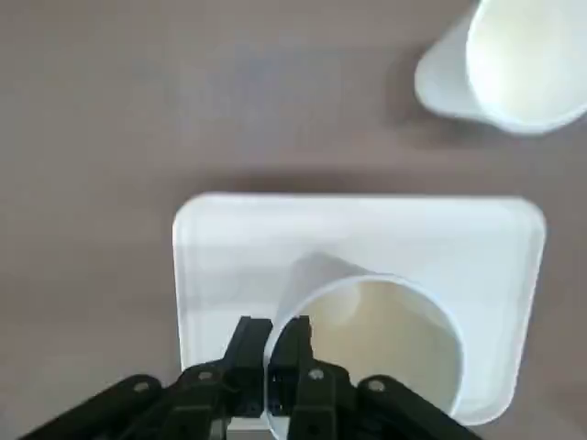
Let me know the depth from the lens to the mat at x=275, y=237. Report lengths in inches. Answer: 11.6 inches.
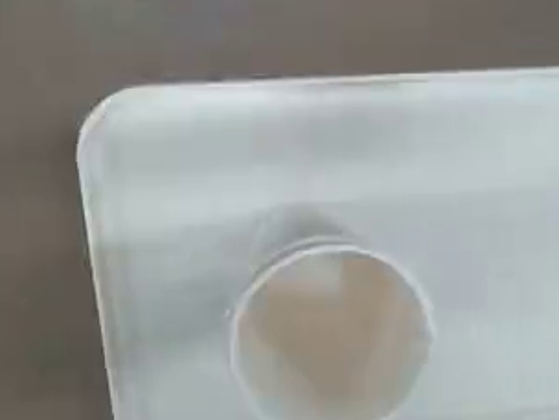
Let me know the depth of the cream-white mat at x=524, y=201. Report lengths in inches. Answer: 14.7 inches.
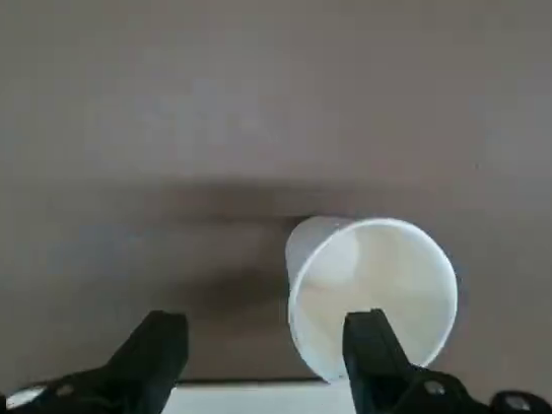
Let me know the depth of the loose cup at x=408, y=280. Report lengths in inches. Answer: 8.2 inches.
